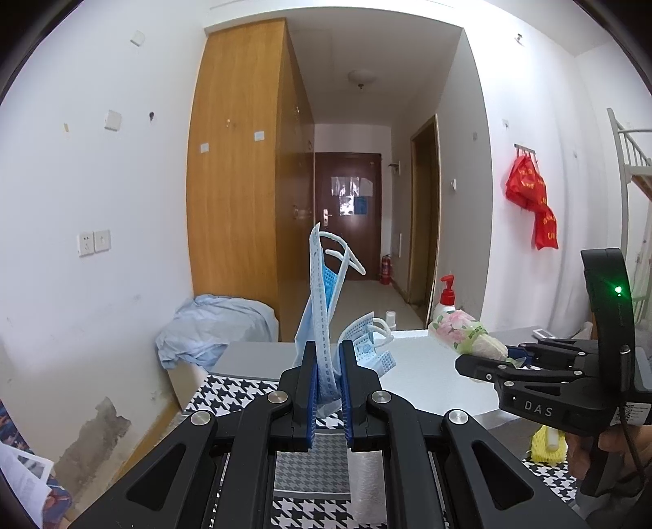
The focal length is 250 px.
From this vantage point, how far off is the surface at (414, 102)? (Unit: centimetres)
It's about 218.6 cm away.
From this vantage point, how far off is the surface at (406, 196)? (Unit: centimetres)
Estimated at 289.1 cm.
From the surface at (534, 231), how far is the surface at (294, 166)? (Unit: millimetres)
1859 mm or so.
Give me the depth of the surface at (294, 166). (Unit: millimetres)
That's 1873 mm.
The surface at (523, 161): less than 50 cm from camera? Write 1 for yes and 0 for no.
0
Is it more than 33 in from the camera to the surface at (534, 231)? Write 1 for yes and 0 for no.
1
